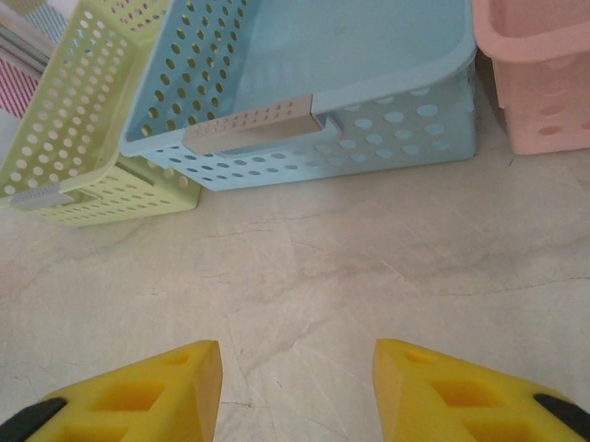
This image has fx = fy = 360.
Toward which side of the frame must the pale green perforated plastic basket @ <64, 152> be moved to get to the blue basket @ <380, 114>? Say left or right. Answer: right
Would the pink basket @ <536, 40> be too far for the gripper if its fingertips can move just 3 inches? Answer yes or no. Answer: yes
hey, quick one: if someone slid the blue basket @ <380, 114> over to the pale green perforated plastic basket @ <64, 152>, would it be getting closer to the camera or farther from it? Answer: farther
